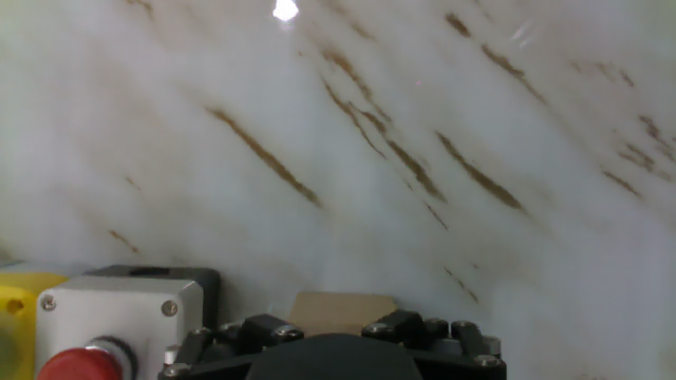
Between point x=588, y=169 and point x=52, y=320, the one closer to the camera is point x=52, y=320.
A straight line from point x=378, y=241 to point x=588, y=169 would be 136 mm long.
From the look of it, point x=91, y=149 is 292 mm from the camera.
The Euclidean distance from point x=74, y=229 to point x=588, y=343 measures 325 mm.
A string stretched from point x=91, y=149 to point x=580, y=291 would measure 313 mm.
Point x=580, y=291 sits 297 mm from the camera.
The range from the camera to point x=378, y=241 is 295 mm.
